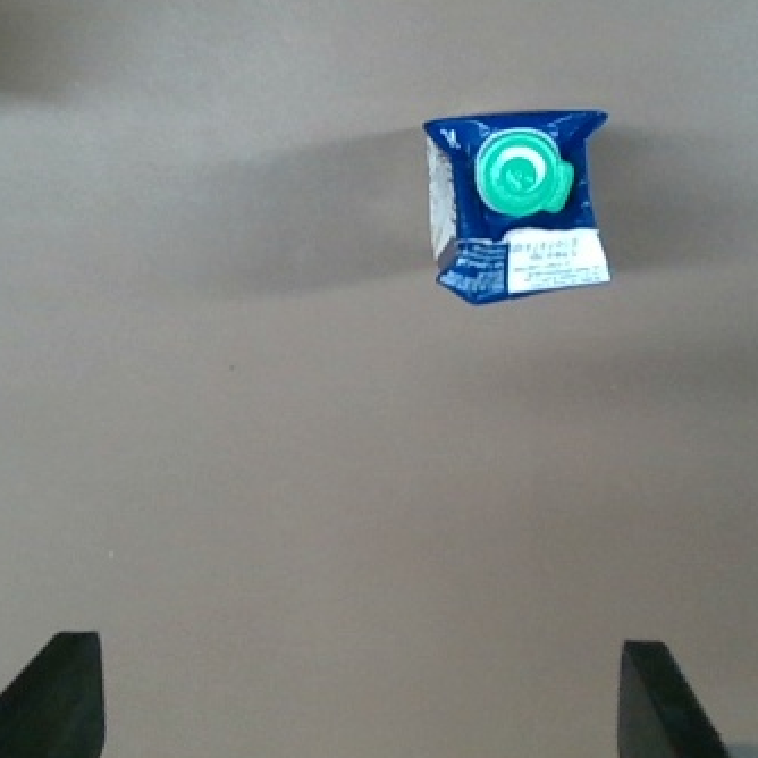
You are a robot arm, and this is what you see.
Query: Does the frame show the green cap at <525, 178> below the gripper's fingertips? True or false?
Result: false
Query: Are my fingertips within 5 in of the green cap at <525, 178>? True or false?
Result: false
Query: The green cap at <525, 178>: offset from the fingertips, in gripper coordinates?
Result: 2.0 in right, 4.5 in up, 7.4 in forward
